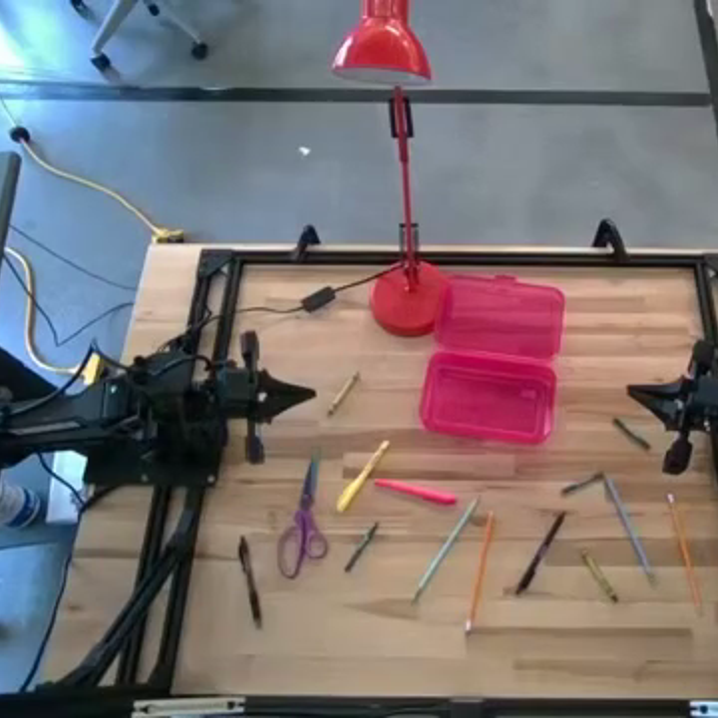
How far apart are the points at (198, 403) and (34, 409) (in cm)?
21.5
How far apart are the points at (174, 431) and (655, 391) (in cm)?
68.7
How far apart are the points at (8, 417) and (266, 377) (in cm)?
33.7
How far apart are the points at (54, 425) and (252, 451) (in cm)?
26.4
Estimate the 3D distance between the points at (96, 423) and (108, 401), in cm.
3.2
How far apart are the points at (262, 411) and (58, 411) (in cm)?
26.1
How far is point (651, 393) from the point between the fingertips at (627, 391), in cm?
3.3
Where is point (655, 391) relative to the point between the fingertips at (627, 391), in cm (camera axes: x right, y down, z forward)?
3.4, -0.1, -1.9
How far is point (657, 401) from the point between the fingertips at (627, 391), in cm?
4.5
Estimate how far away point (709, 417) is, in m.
0.80
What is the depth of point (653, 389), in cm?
89.7
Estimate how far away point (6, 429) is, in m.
0.83
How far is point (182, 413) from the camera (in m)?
0.84
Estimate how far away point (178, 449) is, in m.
0.92
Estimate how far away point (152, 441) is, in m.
0.90
